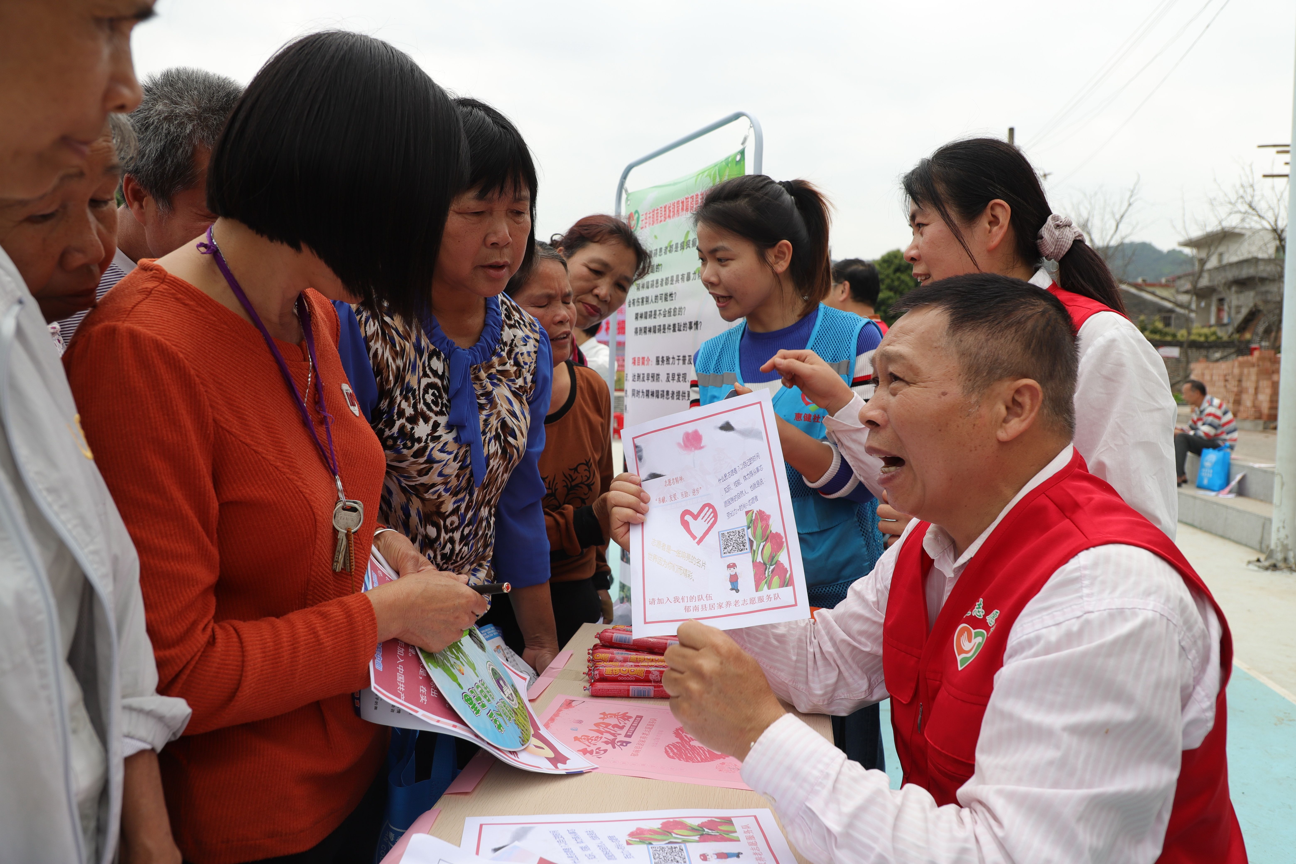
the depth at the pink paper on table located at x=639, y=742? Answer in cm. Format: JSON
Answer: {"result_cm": 129.0}
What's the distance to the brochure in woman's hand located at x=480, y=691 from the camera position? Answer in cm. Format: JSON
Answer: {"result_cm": 113.9}
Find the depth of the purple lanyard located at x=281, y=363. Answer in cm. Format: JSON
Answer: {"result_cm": 101.0}
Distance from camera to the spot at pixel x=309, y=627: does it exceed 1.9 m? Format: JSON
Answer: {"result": false}
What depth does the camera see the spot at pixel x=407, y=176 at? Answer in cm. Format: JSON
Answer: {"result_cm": 97.0}
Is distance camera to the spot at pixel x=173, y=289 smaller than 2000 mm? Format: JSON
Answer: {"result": true}
